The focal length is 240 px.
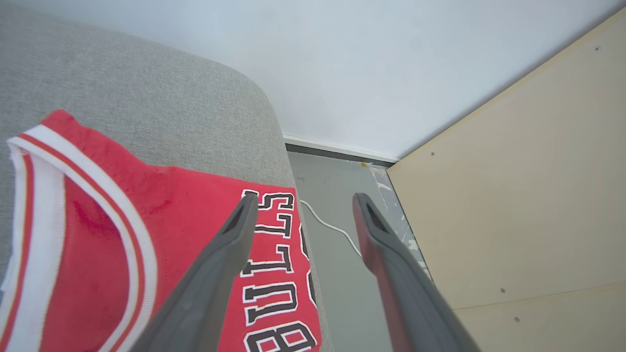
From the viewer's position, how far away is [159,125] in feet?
0.79

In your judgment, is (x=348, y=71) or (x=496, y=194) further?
(x=496, y=194)

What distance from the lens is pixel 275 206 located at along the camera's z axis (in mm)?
267

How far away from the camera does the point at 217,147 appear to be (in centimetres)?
26.9

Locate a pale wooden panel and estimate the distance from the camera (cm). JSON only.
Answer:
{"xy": [513, 195], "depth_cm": 61.1}

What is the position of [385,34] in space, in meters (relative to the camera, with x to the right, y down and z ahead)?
(0.148, -0.334, 0.501)

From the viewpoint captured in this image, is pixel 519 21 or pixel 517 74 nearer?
pixel 519 21

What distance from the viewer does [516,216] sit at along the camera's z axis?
1.976 feet

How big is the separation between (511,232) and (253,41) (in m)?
0.76

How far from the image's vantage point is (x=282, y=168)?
1.027ft

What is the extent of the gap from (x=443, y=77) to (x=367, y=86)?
0.660ft

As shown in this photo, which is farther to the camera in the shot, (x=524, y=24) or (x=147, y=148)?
(x=524, y=24)

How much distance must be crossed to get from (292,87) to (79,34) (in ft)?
1.27

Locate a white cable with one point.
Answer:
[327,225]

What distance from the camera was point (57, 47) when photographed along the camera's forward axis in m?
0.22

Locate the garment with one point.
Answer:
(186, 234)

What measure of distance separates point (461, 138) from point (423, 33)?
1.196ft

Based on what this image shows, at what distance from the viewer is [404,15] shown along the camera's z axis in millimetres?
470

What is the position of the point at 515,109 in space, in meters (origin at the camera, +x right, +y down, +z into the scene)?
(0.535, -0.223, 0.626)

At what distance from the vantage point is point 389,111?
699 millimetres
